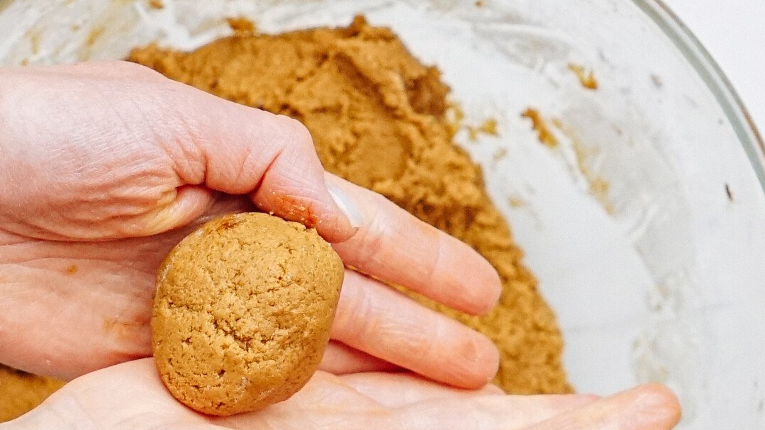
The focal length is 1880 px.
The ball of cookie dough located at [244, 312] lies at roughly 482 millimetres from the camera.
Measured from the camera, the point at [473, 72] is 587 millimetres away.
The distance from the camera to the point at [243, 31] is 583 millimetres.
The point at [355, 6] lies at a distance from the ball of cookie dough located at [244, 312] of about 151 millimetres.
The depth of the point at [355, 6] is 588 millimetres.
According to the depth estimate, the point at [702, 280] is 561 millimetres from the camera.
